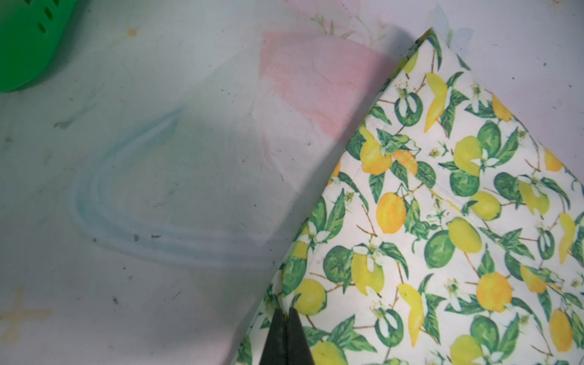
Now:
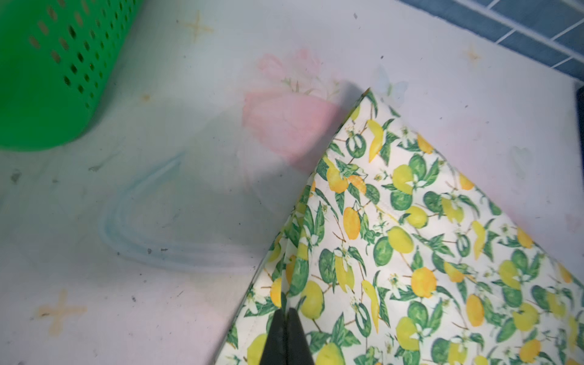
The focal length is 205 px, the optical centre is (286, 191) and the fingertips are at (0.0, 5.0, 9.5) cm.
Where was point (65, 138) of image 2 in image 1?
[16, 78]
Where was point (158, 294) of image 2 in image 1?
[147, 295]
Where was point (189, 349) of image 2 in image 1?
out of view
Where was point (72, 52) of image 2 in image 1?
out of view
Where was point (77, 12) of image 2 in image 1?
out of view
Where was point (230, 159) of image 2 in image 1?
[243, 119]
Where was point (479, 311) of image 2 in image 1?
[566, 331]
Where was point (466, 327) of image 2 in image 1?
[549, 352]
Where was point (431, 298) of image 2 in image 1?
[504, 313]
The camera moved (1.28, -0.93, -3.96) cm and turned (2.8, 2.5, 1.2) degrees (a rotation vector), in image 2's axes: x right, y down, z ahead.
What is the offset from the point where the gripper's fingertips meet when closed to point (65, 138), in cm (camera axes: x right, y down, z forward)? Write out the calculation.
In image 1: (16, 78)
Lens distortion: small
Without the rotation = (16, 78) rotated by (-2.8, -2.5, -1.2) degrees = (-5, 90)
Disparity in x = -5 - 65 = -70 px
Pixels from centre = -5 - 286 = -291 px
Depth = (focal length * move right - pixels from centre * move ahead) / disparity = (205 * 1.28 - (-291) * (-3.96)) / (-70) = (262.4 - 1152.36) / (-70) = -889.96 / (-70) = 12.7 cm
Right of the camera ≈ -13.8 cm
Down from the camera ≈ -3.1 cm
From the fingertips = (right, down, depth) - fingertips = (-13.8, -3.1, 12.7) - (0.0, 5.0, 9.5) = (-13.8, -8.1, 3.2) cm
Between the fingers? no
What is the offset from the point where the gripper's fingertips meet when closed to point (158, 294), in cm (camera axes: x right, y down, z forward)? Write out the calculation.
In image 1: (147, 295)
Lens distortion: small
Without the rotation = (147, 295) rotated by (-2.8, -2.5, -1.2) degrees = (132, 315)
Disparity in x = 132 - 158 = -26 px
Pixels from centre = 132 - 286 = -154 px
Depth = (focal length * move right - pixels from centre * move ahead) / disparity = (205 * 1.28 - (-154) * (-3.96)) / (-26) = (262.4 - 609.84) / (-26) = -347.44 / (-26) = 13.4 cm
Right of the camera ≈ -8.4 cm
Down from the camera ≈ 6.3 cm
From the fingertips = (right, down, depth) - fingertips = (-8.4, 6.3, 13.4) - (0.0, 5.0, 9.5) = (-8.4, 1.3, 3.9) cm
Between the fingers? no
